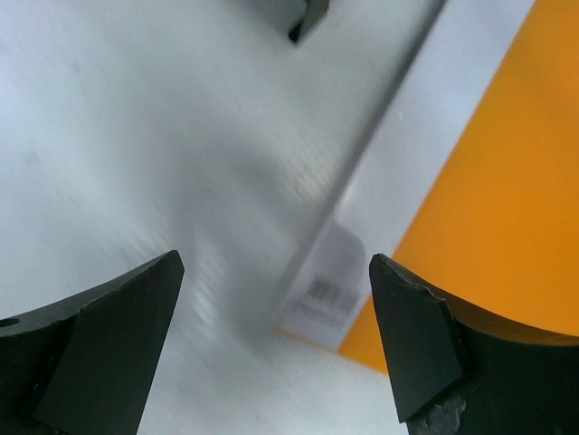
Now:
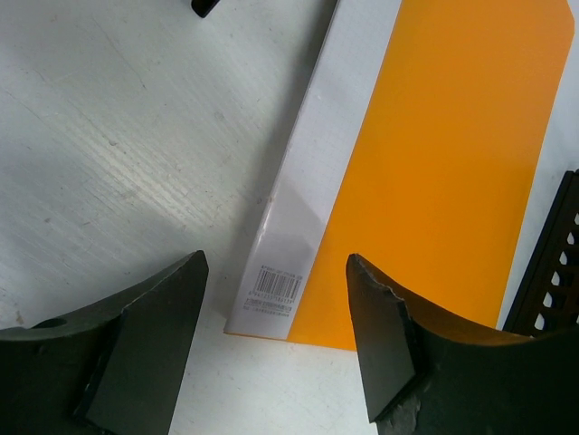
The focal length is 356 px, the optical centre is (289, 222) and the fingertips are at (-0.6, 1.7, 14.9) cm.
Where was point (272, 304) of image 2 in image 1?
[324, 313]
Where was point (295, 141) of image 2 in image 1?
[368, 156]
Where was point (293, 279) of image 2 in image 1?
[347, 294]
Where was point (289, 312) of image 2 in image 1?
[343, 325]
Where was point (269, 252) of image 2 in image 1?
[324, 262]
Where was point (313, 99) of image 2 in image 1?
[393, 117]
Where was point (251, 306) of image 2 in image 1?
[301, 311]
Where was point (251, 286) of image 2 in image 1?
[302, 292]
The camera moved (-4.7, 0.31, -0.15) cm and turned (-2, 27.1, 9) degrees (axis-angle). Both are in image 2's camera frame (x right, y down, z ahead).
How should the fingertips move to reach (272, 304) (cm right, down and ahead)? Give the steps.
Same point in image 1: (324, 313)
Lens distortion: small
Without the rotation = (324, 313) rotated by (2, -27.1, -9) degrees = (164, 312)
Parallax in x = 164 − 272 = -108 px
Pixels from centre = 164 − 289 = -125 px
Depth = (focal length × move right − pixels from centre × move ahead) ÷ parallax = (356 × (-4.7) − (-125) × (-0.15)) ÷ (-108) = (-1673.2 − 18.75) ÷ (-108) = -1691.95 ÷ (-108) = 15.7 cm
Right of the camera = (x − centre x) × depth ÷ focal length = (272 − 289) × 15.7 ÷ 356 = -0.7 cm
Down from the camera = (y − centre y) × depth ÷ focal length = (304 − 222) × 15.7 ÷ 356 = 3.6 cm
From the fingertips = (right, down, depth) − fingertips = (-0.7, 3.6, 15.7) − (-0.6, 1.7, 14.9) = (-0.1, 1.9, 0.8) cm
Would the fingertips close on that exact spot? maybe
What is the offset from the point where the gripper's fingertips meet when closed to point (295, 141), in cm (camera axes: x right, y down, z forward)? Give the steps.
Same point in image 1: (368, 156)
Lens distortion: small
Without the rotation = (368, 156) rotated by (2, -27.1, -9) degrees = (184, 144)
Parallax in x = 184 − 295 = -111 px
Pixels from centre = 184 − 289 = -105 px
Depth = (focal length × move right − pixels from centre × move ahead) ÷ parallax = (356 × (-4.7) − (-105) × (-0.15)) ÷ (-111) = (-1673.2 − 15.75) ÷ (-111) = -1688.95 ÷ (-111) = 15.2 cm
Right of the camera = (x − centre x) × depth ÷ focal length = (295 − 289) × 15.2 ÷ 356 = 0.3 cm
Down from the camera = (y − centre y) × depth ÷ focal length = (141 − 222) × 15.2 ÷ 356 = -3.5 cm
From the fingertips = (right, down, depth) − fingertips = (0.3, -3.5, 15.2) − (-0.6, 1.7, 14.9) = (0.9, -5.2, 0.3) cm
Would the fingertips close on that exact spot? no
